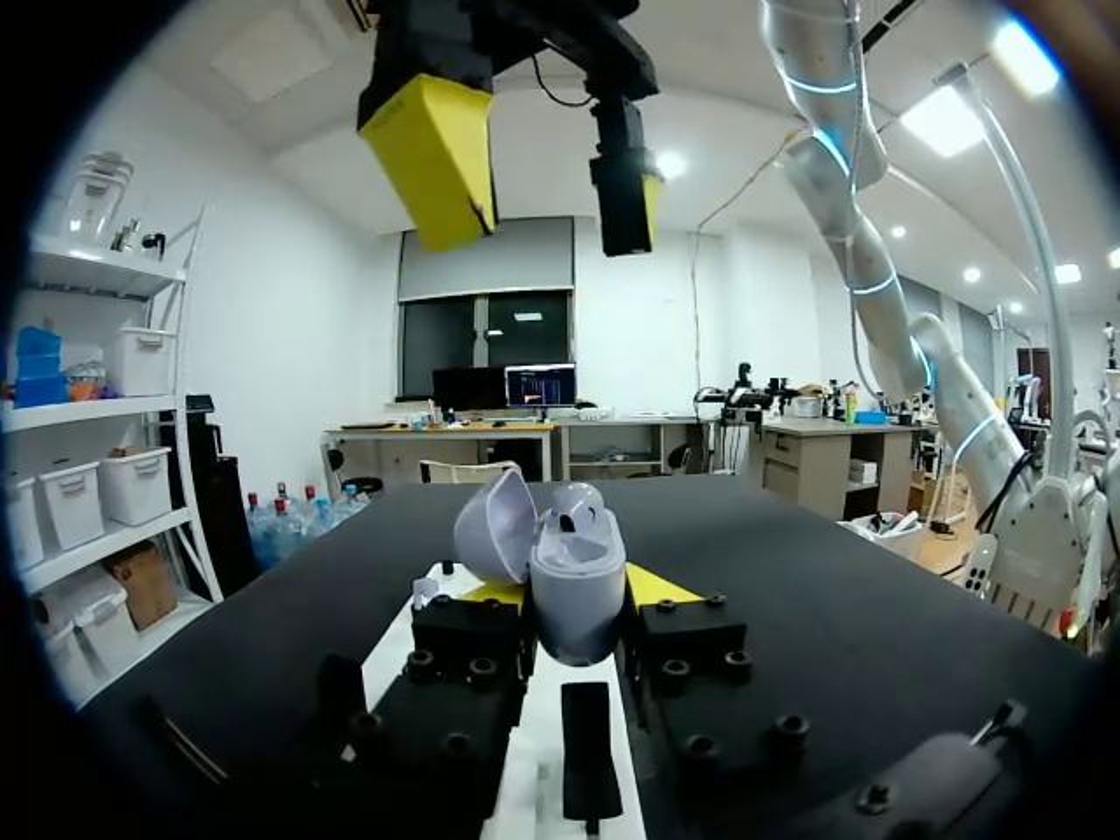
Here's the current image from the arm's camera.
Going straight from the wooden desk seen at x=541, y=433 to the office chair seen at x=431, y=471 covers 909 millimeters.
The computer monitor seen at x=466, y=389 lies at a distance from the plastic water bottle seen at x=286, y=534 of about 1665 millimeters.
